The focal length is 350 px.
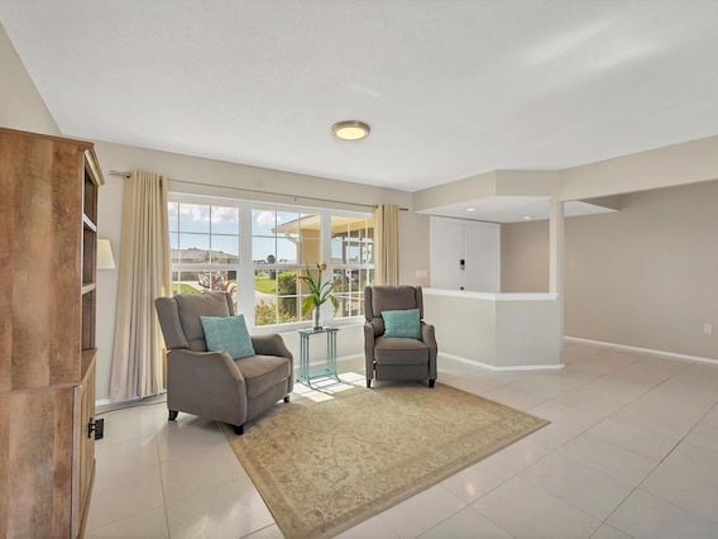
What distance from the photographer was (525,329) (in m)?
4.23

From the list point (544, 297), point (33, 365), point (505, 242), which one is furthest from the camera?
point (505, 242)

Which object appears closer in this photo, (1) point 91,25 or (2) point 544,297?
(1) point 91,25

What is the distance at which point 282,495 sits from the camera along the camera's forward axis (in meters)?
1.91

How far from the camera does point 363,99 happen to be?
2390mm

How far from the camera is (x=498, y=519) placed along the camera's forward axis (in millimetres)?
1742

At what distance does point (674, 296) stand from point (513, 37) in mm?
4962

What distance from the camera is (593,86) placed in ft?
7.41

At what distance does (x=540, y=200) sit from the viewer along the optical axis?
4418 millimetres

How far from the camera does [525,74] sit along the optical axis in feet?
6.89

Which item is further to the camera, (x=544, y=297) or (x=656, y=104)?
(x=544, y=297)

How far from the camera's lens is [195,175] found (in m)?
3.59

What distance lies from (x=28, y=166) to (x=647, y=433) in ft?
13.2

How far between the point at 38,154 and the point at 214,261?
96.8 inches

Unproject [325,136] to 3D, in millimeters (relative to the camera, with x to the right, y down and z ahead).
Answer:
(-299, -1178, 3052)

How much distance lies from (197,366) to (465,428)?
213 centimetres

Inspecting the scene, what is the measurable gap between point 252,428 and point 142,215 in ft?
7.18

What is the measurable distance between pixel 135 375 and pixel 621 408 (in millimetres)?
4398

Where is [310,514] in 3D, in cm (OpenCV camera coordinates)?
(-25, 126, 177)

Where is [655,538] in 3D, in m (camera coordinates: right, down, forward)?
(1.37, 1.24, 1.61)

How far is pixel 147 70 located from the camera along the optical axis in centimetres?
204

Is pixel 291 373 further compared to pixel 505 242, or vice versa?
pixel 505 242

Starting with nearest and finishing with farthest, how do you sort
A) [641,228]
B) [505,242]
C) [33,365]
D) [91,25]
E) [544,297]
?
1. [33,365]
2. [91,25]
3. [544,297]
4. [641,228]
5. [505,242]
